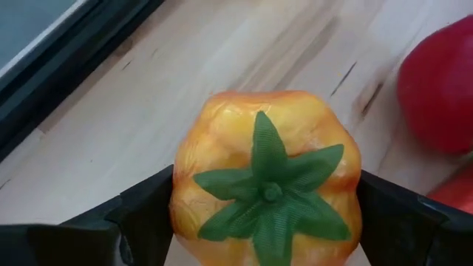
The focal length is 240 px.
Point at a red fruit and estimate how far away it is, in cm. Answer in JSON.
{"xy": [436, 72], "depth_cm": 10.4}
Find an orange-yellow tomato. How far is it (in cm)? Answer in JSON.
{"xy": [216, 146], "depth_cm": 8.1}
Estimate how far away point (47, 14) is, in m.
0.156
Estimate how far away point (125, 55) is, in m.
0.151
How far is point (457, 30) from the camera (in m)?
0.103
